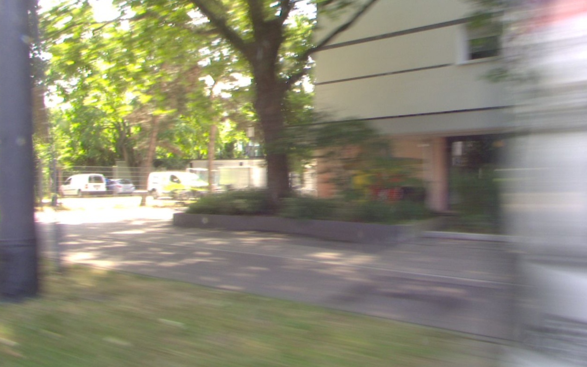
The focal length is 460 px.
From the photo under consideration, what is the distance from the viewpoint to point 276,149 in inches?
409

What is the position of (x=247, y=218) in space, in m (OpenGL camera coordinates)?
(-1.05, -0.79, -11.00)

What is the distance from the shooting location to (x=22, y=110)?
5876 millimetres

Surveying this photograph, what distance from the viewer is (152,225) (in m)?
12.7

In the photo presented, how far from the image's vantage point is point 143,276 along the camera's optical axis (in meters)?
6.62

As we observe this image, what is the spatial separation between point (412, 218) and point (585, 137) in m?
7.82

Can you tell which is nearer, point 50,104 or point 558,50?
point 558,50

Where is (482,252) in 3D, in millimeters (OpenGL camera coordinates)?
(3165, -1112, -7345)

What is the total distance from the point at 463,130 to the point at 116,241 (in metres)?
9.67

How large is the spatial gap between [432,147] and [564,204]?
1399cm

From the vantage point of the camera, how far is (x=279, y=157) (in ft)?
37.7

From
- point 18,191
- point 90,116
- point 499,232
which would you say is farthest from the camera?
point 90,116

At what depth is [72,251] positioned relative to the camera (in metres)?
8.96

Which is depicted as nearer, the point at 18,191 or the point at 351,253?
the point at 18,191

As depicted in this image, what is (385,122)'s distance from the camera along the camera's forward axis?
47.2 ft

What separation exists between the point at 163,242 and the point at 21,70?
4.50 meters

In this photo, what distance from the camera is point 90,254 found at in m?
8.61

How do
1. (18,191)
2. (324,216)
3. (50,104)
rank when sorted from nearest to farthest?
1. (18,191)
2. (50,104)
3. (324,216)

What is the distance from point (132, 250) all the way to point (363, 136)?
15.9 feet

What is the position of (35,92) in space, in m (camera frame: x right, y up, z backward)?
(-3.11, 1.06, -6.00)

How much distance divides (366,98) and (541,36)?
50.1ft

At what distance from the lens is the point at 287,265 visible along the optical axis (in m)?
6.94

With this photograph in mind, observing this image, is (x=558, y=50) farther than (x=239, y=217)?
No
